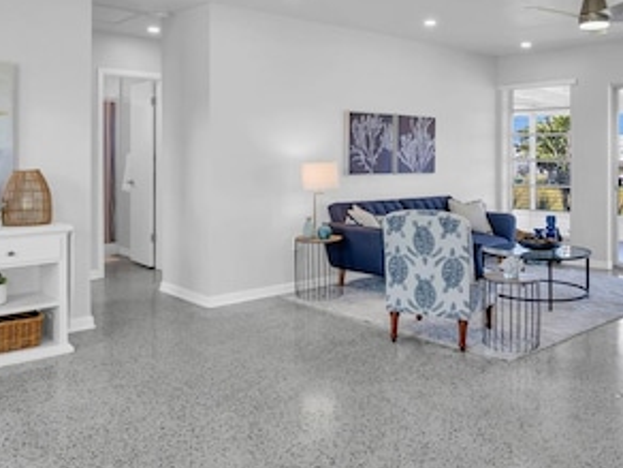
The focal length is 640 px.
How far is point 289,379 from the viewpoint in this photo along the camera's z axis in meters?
3.96

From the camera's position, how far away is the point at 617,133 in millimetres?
7503

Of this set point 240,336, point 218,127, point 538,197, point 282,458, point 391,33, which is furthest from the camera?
point 538,197

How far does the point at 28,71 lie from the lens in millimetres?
4747

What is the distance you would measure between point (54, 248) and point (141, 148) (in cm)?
351

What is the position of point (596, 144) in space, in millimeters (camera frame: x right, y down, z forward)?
(3466, -1089, 7480)

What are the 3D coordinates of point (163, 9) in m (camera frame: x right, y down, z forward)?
(-1.35, -2.09, 5.98)

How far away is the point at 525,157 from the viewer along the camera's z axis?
8513 mm

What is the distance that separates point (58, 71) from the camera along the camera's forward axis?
4.88 metres

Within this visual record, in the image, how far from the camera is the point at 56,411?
3580 millimetres

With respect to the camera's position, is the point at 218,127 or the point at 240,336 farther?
the point at 218,127

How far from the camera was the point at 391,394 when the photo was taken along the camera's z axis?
366 centimetres

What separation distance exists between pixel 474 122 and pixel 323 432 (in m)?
6.04

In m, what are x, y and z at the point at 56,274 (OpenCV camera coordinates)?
(-1.73, 0.26, 4.63)

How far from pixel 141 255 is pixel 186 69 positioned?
2.91 m

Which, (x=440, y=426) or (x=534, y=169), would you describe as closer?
(x=440, y=426)

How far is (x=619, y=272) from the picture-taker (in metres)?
7.32

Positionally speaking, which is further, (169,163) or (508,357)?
(169,163)

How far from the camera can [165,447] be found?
310 cm

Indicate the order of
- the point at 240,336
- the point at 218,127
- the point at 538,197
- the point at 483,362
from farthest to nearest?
the point at 538,197, the point at 218,127, the point at 240,336, the point at 483,362

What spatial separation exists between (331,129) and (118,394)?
370 cm

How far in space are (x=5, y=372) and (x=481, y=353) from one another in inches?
119

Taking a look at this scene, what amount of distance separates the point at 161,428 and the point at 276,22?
13.4ft
